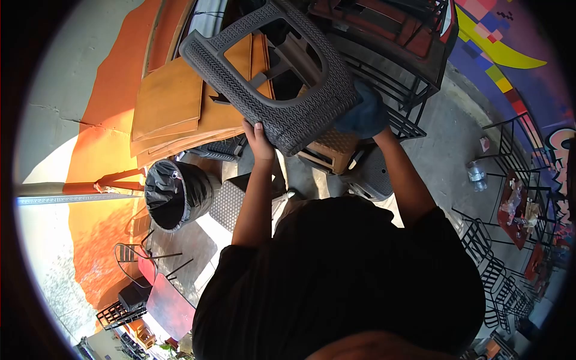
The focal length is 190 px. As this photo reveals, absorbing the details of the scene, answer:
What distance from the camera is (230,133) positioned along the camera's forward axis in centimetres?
76.6

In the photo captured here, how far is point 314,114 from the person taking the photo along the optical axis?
1.309 ft

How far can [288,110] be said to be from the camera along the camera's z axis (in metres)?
0.397

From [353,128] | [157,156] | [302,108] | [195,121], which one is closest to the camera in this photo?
[302,108]

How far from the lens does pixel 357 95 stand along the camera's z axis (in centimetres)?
40.4

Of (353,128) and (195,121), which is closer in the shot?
(353,128)

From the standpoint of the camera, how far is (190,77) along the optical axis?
2.086 feet

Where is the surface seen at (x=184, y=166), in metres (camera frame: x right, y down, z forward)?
(-0.843, -0.087, 1.152)

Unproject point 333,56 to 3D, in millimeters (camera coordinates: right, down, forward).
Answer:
(82, -297, 374)

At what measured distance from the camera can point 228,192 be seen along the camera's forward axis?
1.072 meters

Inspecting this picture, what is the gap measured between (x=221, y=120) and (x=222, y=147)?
2.044ft

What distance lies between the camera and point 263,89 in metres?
0.670

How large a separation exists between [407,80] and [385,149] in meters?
1.519

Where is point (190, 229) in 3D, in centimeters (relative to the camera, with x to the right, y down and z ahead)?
(-123.3, 57.8, 174.6)

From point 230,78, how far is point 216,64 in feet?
0.220

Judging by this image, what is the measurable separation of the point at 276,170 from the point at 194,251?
137.1 cm

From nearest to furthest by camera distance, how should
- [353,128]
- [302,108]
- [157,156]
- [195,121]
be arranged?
[302,108]
[353,128]
[195,121]
[157,156]

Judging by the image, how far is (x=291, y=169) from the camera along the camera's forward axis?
65.13 inches

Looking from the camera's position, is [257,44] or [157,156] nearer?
[257,44]

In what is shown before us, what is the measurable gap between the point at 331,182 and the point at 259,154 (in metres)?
1.326

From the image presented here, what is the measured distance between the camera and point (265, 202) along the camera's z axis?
480mm

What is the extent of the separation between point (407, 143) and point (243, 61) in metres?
1.507
